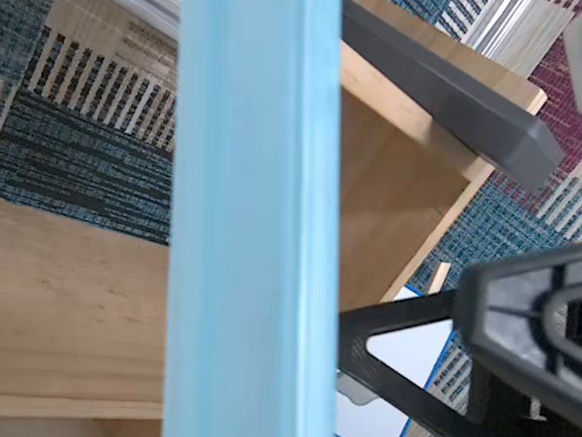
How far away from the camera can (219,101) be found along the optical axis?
0.073 metres

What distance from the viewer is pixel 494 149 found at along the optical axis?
31.9 cm

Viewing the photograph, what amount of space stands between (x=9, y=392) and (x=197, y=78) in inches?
10.00

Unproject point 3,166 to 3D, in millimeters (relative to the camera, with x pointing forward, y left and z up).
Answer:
(594, 298, 47)

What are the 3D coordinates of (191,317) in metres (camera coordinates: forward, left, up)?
(0.067, 0.012, -0.011)

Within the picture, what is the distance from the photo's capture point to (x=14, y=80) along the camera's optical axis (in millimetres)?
564

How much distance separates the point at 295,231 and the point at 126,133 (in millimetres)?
629

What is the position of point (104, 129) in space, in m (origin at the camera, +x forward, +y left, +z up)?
(0.643, 0.206, 0.086)

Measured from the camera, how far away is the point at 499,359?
0.410 ft

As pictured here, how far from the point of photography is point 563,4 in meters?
0.863

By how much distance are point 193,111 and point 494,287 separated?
0.270 ft

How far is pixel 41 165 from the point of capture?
24.36 inches

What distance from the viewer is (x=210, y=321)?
0.066m

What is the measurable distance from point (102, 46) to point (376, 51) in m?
0.338

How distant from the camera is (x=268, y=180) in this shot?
0.070 m

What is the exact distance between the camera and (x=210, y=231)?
0.226ft
